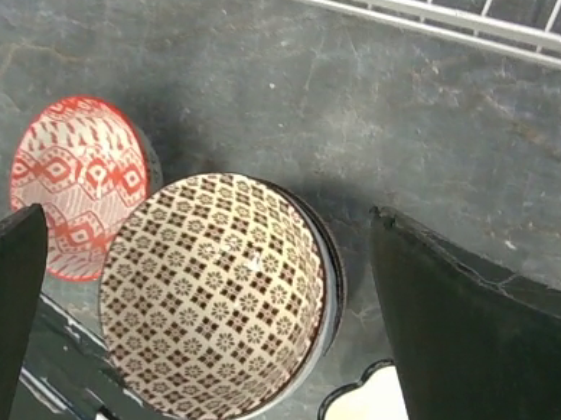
[request] gap between jaw tips and the patterned bowl at x=221, y=311? Report lengths in m. Answer in a sentence.
[reply] Distance is 0.170 m.
